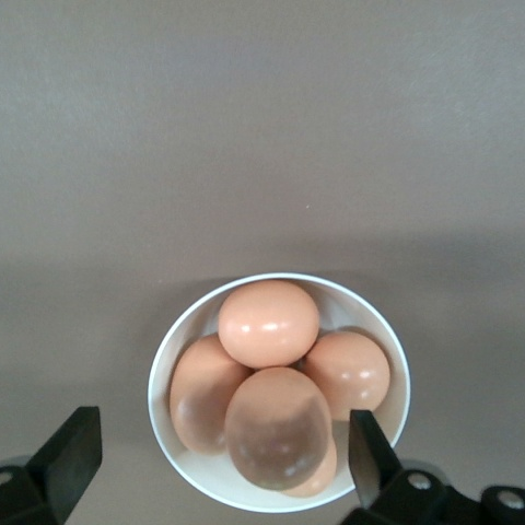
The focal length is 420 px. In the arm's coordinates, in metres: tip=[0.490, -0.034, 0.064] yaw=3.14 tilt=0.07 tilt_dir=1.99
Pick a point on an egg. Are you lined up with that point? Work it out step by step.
Egg: at (279, 420)
Spot straight below the gripper: (228, 418)
Error right in the picture ≈ 0.019 m
Error up in the picture ≈ 0.002 m
Picture right, in the arm's axes = (cos(yaw), sin(yaw)) = (cos(3.14), sin(3.14)) = (-1.000, 0.002)
Picture up, in the arm's axes = (-sin(yaw), cos(yaw)) = (-0.002, -1.000)
Move = error right * picture right + error up * picture up = 0.019 * (-1.000, 0.002) + 0.002 * (-0.002, -1.000) = (-0.019, -0.002) m
Goal = tip + move = (0.490, -0.034) + (-0.019, -0.002) = (0.471, -0.036) m
Length of the move = sqrt((-0.019)^2 + (-0.002)^2) = 0.019 m
Lined up (within 0.02 m)? 0.019 < 0.02, so yes
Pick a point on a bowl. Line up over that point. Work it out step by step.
Bowl: at (345, 311)
Spot straight below the gripper: (228, 418)
Error right in the picture ≈ 0.054 m
Error up in the picture ≈ 0.030 m
Picture right, in the arm's axes = (cos(yaw), sin(yaw)) = (cos(3.14), sin(3.14)) = (-1.000, 0.002)
Picture up, in the arm's axes = (-sin(yaw), cos(yaw)) = (-0.002, -1.000)
Move = error right * picture right + error up * picture up = 0.054 * (-1.000, 0.002) + 0.030 * (-0.002, -1.000) = (-0.054, -0.030) m
Goal = tip + move = (0.490, -0.034) + (-0.054, -0.030) = (0.436, -0.064) m
Length of the move = sqrt((-0.054)^2 + (-0.030)^2) = 0.062 m
Lined up already (within 0.02 m)? 0.062 >= 0.02, so no
